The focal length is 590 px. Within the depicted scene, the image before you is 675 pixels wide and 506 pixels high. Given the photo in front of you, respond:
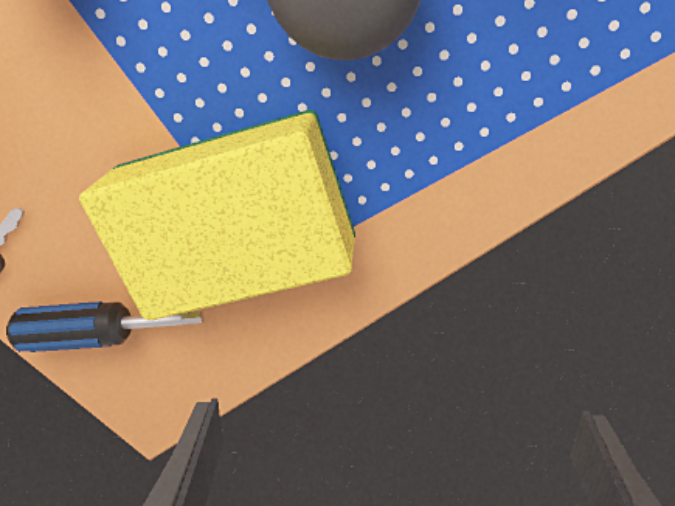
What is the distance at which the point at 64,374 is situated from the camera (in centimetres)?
33.7

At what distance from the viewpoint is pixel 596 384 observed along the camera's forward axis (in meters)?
1.409

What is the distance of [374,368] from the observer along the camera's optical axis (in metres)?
1.436

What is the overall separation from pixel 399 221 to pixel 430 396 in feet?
4.133

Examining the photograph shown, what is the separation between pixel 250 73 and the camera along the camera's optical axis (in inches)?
9.91

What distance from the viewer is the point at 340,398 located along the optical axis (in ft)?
4.876

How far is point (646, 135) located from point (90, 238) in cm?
26.4

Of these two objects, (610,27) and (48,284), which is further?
(48,284)

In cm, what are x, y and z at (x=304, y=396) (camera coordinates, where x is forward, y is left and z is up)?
(149.2, 8.3, -36.7)

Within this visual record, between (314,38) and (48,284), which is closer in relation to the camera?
(314,38)

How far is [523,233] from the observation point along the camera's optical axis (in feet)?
4.078

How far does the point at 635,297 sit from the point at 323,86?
125.1 centimetres

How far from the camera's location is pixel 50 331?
29.5cm

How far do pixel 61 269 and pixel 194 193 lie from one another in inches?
4.47

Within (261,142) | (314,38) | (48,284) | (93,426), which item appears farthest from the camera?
(93,426)

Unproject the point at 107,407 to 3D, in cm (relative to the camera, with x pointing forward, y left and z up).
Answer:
(34.6, 13.5, -9.1)

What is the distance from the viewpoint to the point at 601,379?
1401mm
